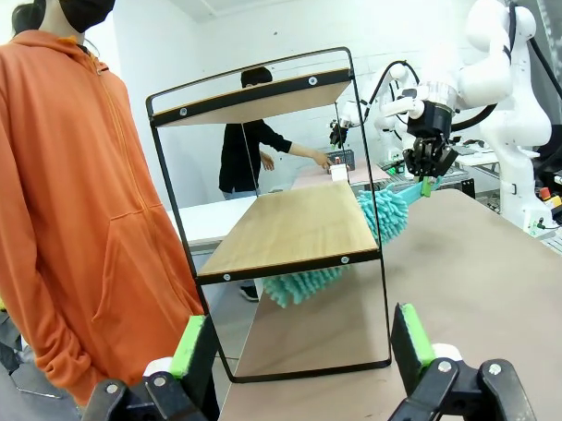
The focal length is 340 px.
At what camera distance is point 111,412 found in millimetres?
76

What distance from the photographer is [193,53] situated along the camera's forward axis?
3.169 m

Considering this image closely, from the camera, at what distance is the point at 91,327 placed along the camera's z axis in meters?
0.436

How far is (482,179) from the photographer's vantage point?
10.624 feet

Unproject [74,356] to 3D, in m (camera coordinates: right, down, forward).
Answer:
(-0.308, 0.218, 0.398)

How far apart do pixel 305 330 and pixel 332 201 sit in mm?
211

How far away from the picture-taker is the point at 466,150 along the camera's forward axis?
2.220 metres

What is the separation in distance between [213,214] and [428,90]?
104.6 centimetres

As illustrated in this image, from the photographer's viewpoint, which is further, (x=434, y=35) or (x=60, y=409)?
(x=434, y=35)

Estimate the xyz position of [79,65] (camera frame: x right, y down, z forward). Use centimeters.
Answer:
(-36.3, -26.7, 48.9)

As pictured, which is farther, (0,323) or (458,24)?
(458,24)

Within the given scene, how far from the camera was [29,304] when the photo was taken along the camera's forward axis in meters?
0.353

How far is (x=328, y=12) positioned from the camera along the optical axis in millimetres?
3238

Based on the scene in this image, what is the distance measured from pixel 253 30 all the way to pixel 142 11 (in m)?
1.492

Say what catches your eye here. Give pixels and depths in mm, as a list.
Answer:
- shelf (294, 226): 456 mm

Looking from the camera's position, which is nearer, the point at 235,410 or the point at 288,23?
the point at 235,410

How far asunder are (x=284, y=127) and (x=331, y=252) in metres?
3.373

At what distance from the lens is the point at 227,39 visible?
3386 millimetres
